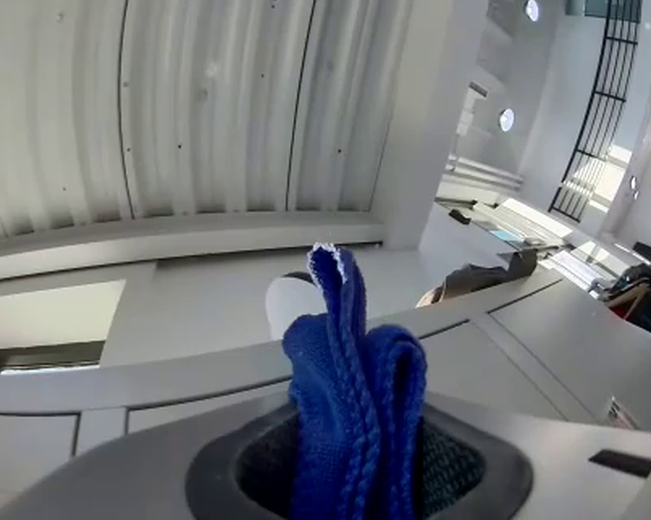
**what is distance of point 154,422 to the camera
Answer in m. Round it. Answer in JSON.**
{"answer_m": 0.1}

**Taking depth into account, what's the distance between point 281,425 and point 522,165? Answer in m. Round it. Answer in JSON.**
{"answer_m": 7.3}

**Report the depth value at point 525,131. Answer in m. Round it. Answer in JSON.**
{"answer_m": 4.4}

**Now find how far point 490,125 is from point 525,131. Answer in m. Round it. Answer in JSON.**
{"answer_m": 1.3}

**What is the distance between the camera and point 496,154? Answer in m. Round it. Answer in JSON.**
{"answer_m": 4.5}

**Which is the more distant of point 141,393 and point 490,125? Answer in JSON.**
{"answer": "point 490,125"}

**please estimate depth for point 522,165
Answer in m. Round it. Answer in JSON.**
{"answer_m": 4.8}

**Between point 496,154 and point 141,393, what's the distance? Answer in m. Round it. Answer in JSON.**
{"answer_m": 6.5}

